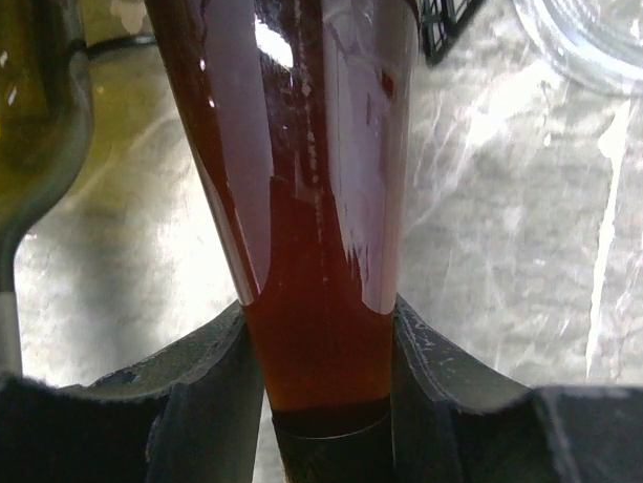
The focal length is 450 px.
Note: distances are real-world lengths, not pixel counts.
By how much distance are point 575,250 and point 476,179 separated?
0.152 ft

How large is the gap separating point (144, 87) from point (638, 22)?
0.18 m

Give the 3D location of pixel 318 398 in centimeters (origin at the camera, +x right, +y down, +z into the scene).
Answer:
(-0.1, 3.9, 11.2)

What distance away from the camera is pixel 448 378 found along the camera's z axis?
0.07 meters

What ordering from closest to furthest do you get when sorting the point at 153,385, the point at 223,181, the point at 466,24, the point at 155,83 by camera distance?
the point at 153,385
the point at 223,181
the point at 466,24
the point at 155,83

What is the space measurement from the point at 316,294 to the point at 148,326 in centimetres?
8.4

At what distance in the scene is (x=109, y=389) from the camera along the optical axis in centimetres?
6.8

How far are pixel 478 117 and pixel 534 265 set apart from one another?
0.06 m

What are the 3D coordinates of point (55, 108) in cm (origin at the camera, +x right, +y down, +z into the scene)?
(-6.1, -3.0, 10.7)

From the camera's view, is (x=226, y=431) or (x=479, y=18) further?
(x=479, y=18)

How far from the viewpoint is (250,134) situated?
0.311ft

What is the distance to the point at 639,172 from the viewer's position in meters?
0.16

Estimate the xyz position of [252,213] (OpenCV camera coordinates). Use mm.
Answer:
(-15, -6, 99)

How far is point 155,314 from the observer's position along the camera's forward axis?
0.526ft

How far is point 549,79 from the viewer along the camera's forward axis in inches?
6.30

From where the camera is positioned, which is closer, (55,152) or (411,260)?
(55,152)

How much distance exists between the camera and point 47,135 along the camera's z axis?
0.351 ft

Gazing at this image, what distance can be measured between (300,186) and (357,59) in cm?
2.9

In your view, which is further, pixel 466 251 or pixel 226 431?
pixel 466 251

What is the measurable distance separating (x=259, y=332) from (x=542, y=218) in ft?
0.37

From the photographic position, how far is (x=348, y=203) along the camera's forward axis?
0.334 ft

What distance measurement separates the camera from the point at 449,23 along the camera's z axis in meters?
0.13

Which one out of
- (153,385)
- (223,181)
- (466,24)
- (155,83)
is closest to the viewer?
(153,385)
